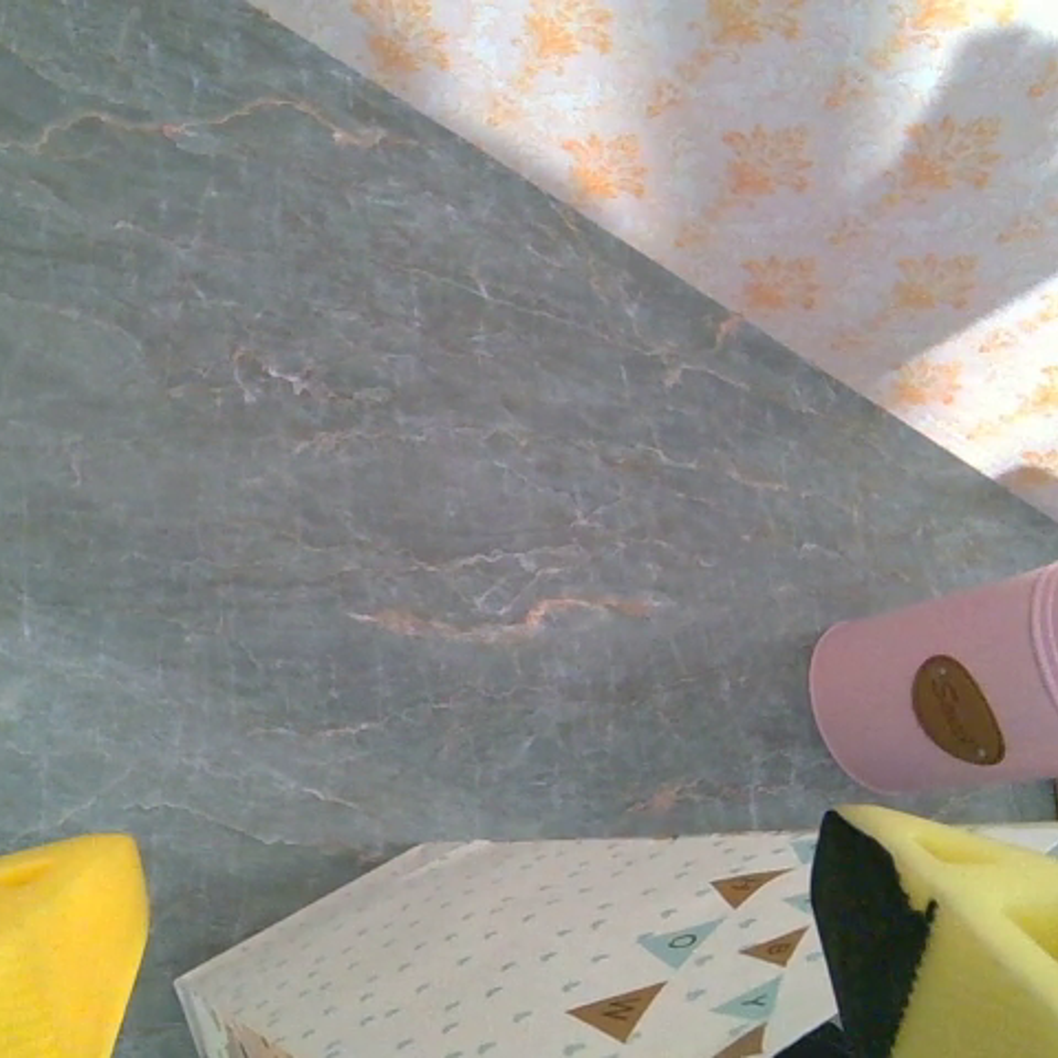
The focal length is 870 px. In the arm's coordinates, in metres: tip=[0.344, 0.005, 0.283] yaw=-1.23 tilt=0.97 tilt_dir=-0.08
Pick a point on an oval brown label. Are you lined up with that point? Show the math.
Oval brown label: at (953, 715)
Going straight down, the gripper lands at: (103, 885)
Gap right in the picture ≈ 0.378 m
Gap up in the picture ≈ 0.077 m
Picture right, in the arm's axes = (cos(yaw), sin(yaw)) = (cos(-1.23), sin(-1.23)) = (0.334, -0.942)
Picture up, in the arm's axes = (-sin(yaw), cos(yaw)) = (0.942, 0.334)
Move = gap right × picture right + gap up × picture up = 0.378 × (0.334, -0.942) + 0.077 × (0.942, 0.334) = (0.199, -0.330) m
Goal = tip + move = (0.344, 0.005) + (0.199, -0.330) = (0.543, -0.325) m
Length of the move = √(0.199² + (-0.330)²) = 0.385 m
Lined up (within 0.02 m)? 0.385 ≥ 0.02, so no
